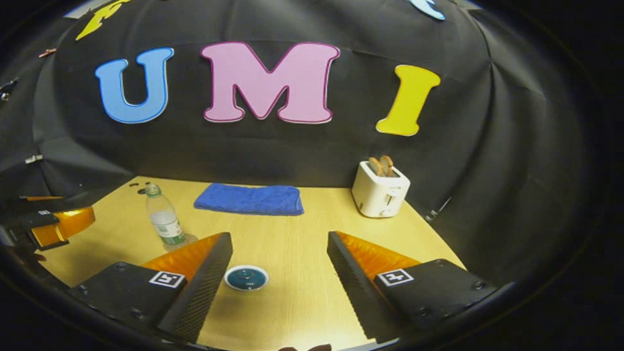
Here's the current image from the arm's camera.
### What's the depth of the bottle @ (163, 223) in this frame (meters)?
0.326 m from the camera.

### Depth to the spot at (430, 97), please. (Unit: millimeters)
Roughly 588 mm.

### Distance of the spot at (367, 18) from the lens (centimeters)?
Depth: 45.2 cm.

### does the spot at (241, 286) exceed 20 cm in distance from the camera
Yes.

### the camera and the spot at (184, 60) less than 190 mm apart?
No.

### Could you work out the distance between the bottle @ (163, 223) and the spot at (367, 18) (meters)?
approx 0.854 m

